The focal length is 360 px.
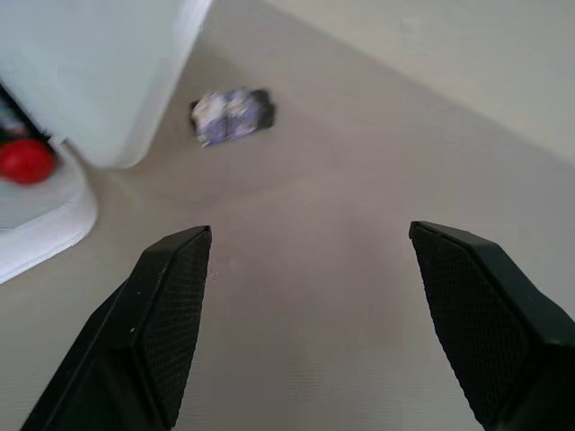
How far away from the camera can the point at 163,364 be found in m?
0.066

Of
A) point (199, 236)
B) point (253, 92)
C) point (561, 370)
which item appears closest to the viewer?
point (561, 370)

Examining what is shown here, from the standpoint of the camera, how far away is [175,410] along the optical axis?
2.75 inches

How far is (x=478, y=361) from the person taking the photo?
0.069 meters

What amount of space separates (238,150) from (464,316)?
13.7 cm

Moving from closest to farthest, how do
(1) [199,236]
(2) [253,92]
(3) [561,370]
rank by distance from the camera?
(3) [561,370] → (1) [199,236] → (2) [253,92]

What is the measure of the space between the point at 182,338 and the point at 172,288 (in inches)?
0.50

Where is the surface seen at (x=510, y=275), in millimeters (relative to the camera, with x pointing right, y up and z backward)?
(44, -12, -68)

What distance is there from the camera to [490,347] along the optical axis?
2.57 inches

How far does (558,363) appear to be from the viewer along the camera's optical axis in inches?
2.20

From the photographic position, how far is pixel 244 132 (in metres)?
0.187

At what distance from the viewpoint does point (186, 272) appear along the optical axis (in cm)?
8.0

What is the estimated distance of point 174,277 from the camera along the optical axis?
7.2 centimetres

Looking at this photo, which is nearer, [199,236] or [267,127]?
[199,236]

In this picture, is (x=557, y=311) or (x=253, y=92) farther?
(x=253, y=92)

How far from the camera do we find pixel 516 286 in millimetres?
65

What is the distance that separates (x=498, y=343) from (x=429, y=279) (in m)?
0.030

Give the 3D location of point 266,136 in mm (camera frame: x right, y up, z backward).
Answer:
(-9, 43, -191)

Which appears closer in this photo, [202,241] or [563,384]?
[563,384]

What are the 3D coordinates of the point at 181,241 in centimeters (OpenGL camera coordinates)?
(-2.4, -0.6, -8.3)
